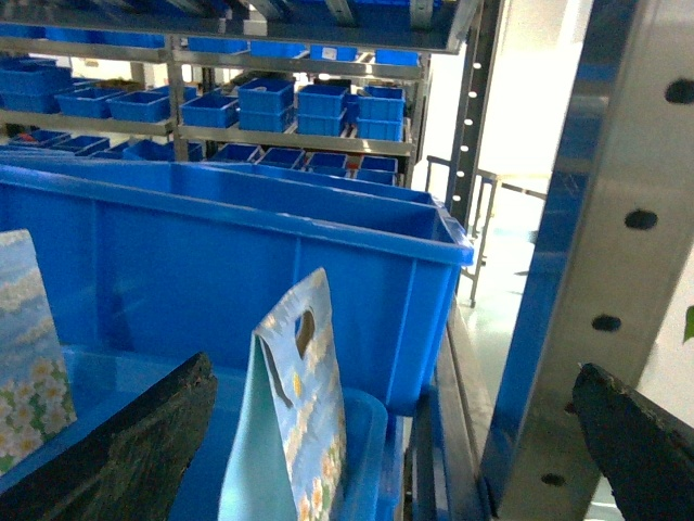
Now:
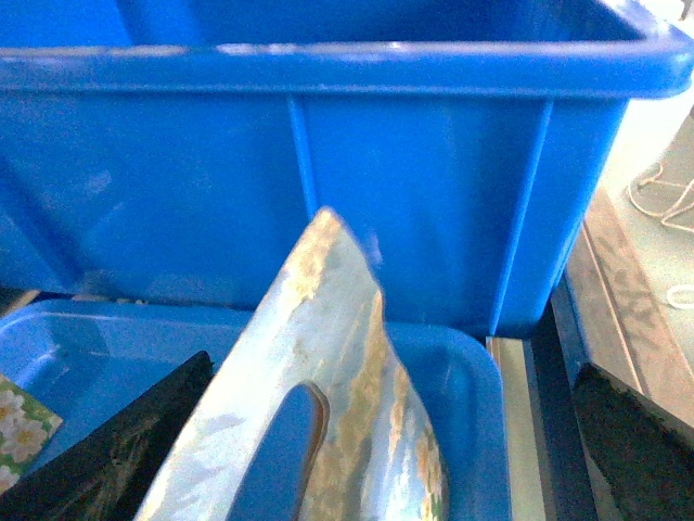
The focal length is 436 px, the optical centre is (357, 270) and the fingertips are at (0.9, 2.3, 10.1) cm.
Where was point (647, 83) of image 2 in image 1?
[455, 258]
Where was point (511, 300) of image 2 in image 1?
[398, 378]
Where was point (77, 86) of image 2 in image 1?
[176, 211]
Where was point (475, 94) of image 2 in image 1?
[382, 252]
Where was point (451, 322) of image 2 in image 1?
[362, 391]
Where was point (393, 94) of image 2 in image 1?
[346, 246]
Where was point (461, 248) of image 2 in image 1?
[372, 340]
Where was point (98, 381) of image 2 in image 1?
[97, 407]
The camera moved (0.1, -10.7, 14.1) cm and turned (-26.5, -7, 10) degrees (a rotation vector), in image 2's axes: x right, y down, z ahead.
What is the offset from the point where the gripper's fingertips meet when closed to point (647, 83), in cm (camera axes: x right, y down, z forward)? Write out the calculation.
In image 1: (455, 258)
Lens distortion: small
Corrected for the turn = (455, 258) rotated by (26.5, 7, -10) degrees = (508, 6)
Shift in x = 508 − 647 = -139 px
Pixels from centre = 508 − 357 = 151 px
Depth = (focal length × move right − pixels from centre × move ahead) ÷ shift = (436 × 0.1 − 151 × 14.1) ÷ (-139) = (43.6 − 2129.1) ÷ (-139) = -2085.5 ÷ (-139) = 15.0 cm
Right of the camera = (x − centre x) × depth ÷ focal length = (647 − 357) × 15.0 ÷ 436 = 10.0 cm
Down from the camera = (y − centre y) × depth ÷ focal length = (83 − 270) × 15.0 ÷ 436 = -6.4 cm
Offset = (right, down, depth) − fingertips = (10.0, -6.4, 15.0) − (0.9, 2.3, 10.1) = (9.1, -8.7, 4.9) cm
Between the fingers? no
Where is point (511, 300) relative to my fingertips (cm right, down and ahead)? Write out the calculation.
In image 1: (398, 378)
Lens distortion: small
Corrected for the turn = (398, 378) rotated by (26.5, 7, -10) degrees = (454, 160)
Shift in y = 160 − 300 = -140 px
Pixels from centre = 160 − 270 = -110 px
Depth = (focal length × move down − pixels from centre × move ahead) ÷ shift = (436 × (-10.7) − (-110) × 14.1) ÷ (-140) = (-4665.2 − (-1551)) ÷ (-140) = -3114.2 ÷ (-140) = 22.2 cm
Right of the camera = (x − centre x) × depth ÷ focal length = (511 − 357) × 22.2 ÷ 436 = 7.8 cm
Down from the camera = (y − centre y) × depth ÷ focal length = (300 − 270) × 22.2 ÷ 436 = 1.5 cm
Offset = (right, down, depth) − fingertips = (7.8, 1.5, 22.2) − (0.9, 2.3, 10.1) = (6.9, -0.8, 12.1) cm
Between the fingers? no
